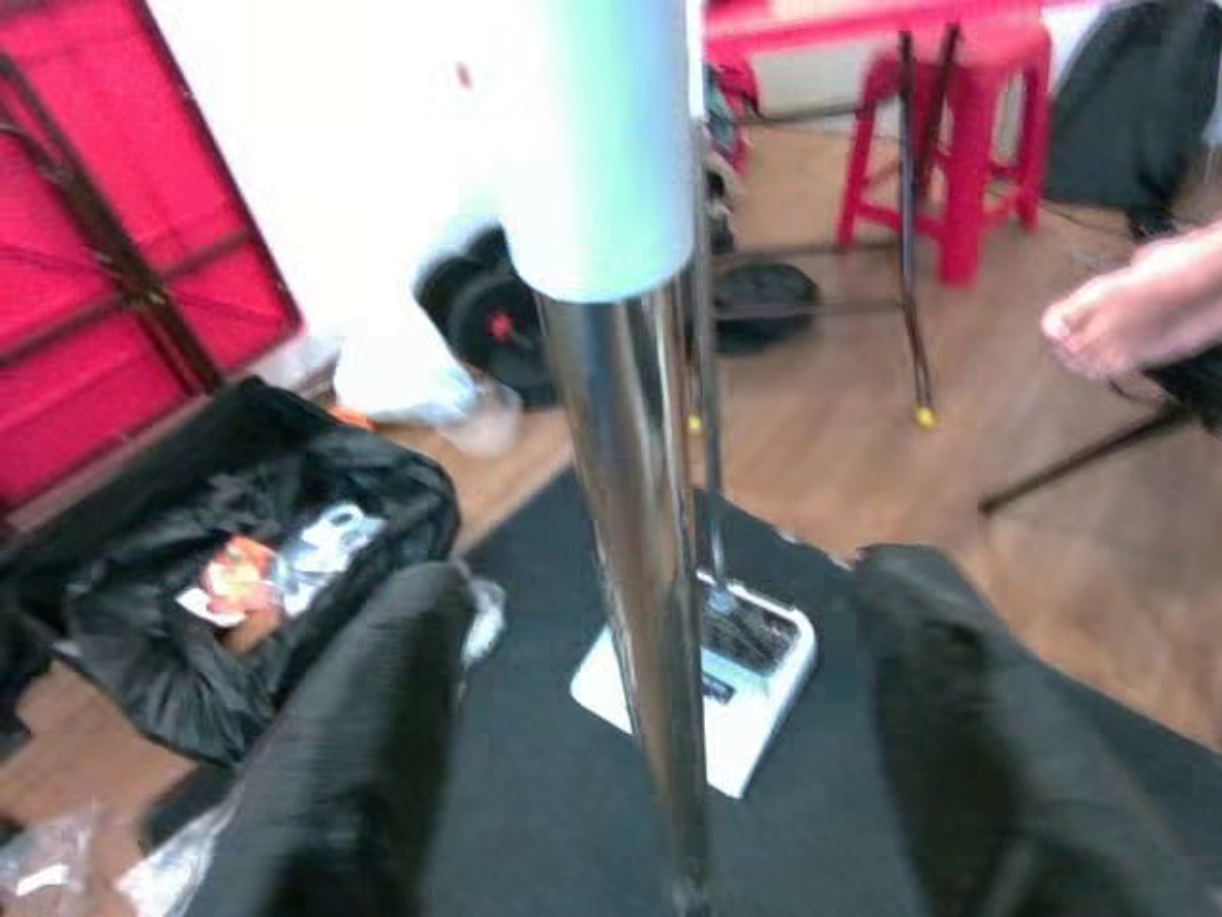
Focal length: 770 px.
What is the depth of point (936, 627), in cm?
8.2
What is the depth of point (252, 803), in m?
0.06
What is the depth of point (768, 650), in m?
0.97
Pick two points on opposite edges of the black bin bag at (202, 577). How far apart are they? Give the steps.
Actual span ≈ 44.3 cm
Endpoints: (97, 683), (352, 428)
Apparent span = √((352 - 97)² + (683 - 428)²) = 361 px
